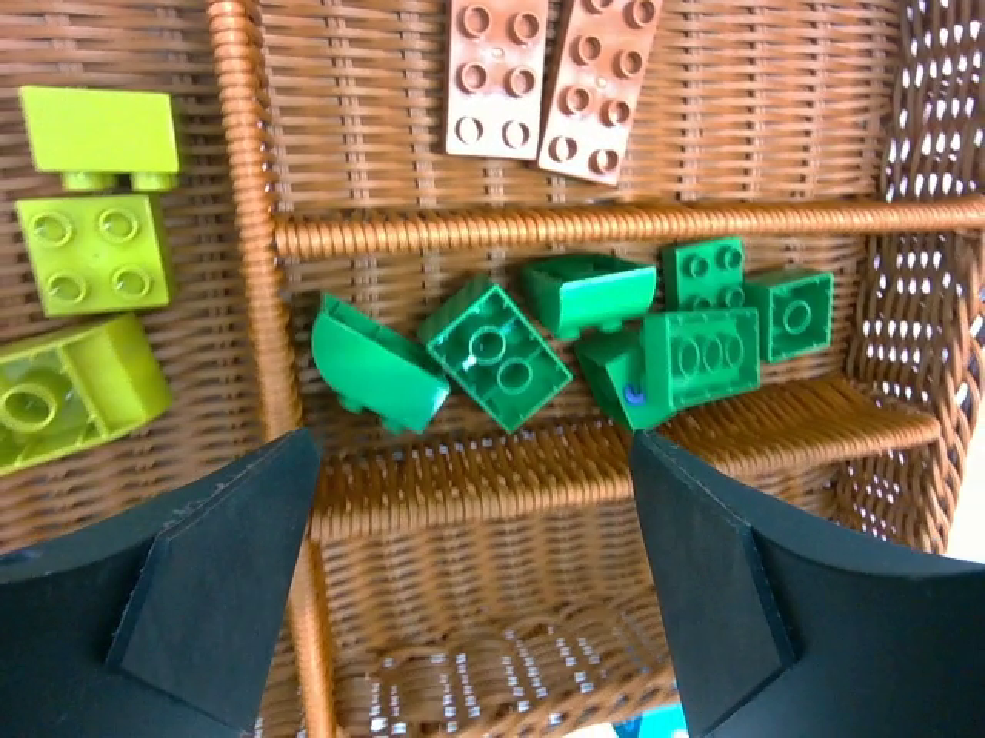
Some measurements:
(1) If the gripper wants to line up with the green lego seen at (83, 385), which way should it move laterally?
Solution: left
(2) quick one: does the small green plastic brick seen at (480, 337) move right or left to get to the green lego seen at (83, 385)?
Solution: left
